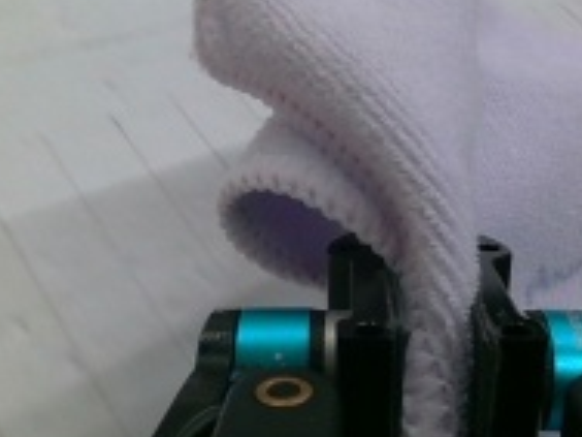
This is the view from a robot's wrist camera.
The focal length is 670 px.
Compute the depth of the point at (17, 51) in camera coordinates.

0.204 m

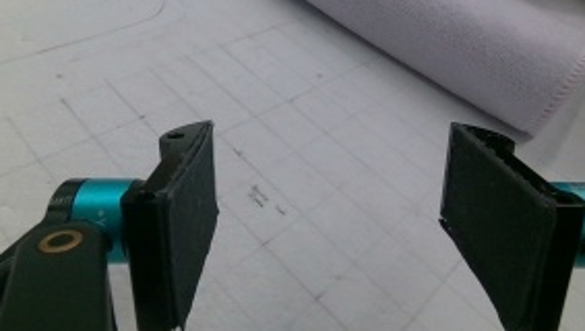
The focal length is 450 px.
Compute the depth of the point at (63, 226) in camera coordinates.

0.070 m

